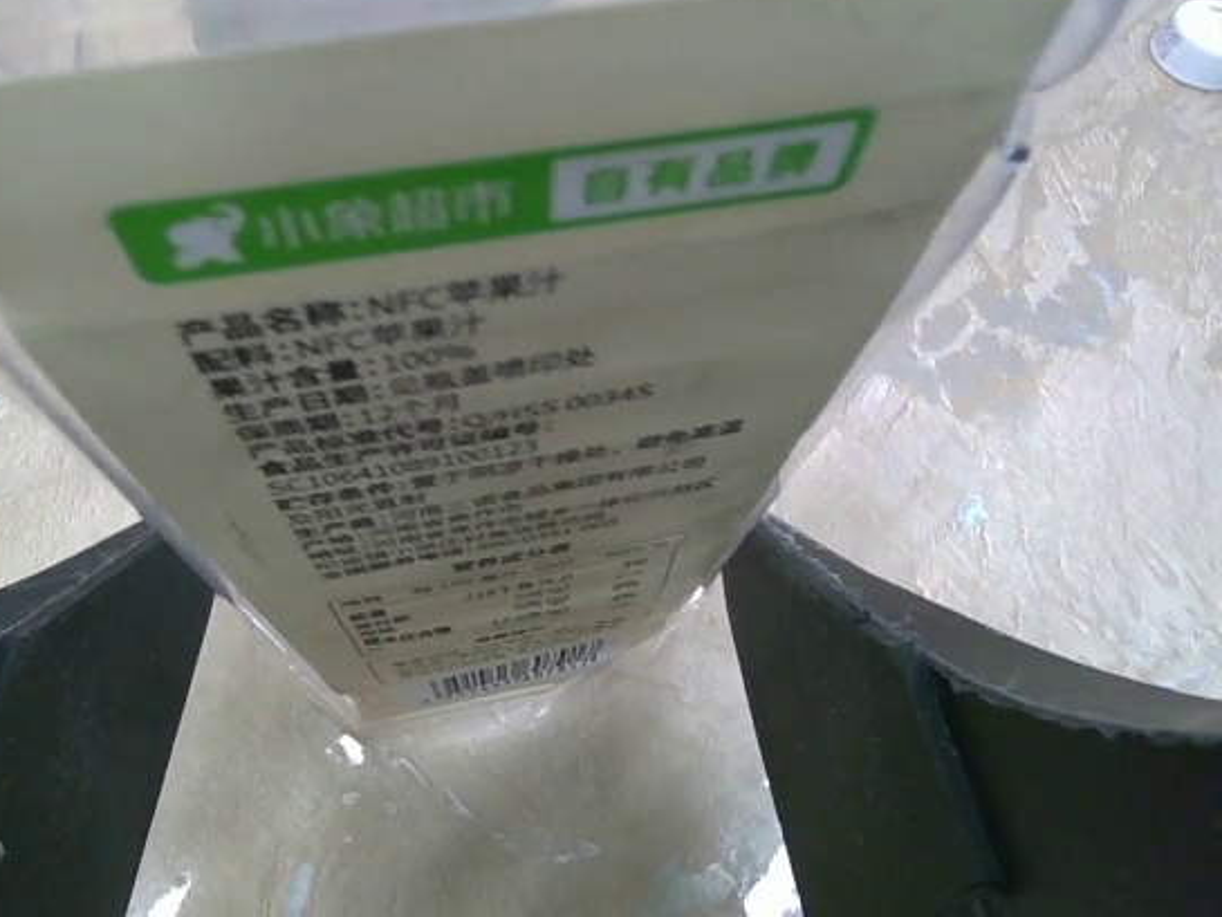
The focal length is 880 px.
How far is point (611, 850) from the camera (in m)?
0.163
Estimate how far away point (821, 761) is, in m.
0.106
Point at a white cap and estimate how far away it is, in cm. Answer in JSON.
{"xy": [1189, 41], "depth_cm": 27.1}
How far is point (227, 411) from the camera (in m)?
0.061
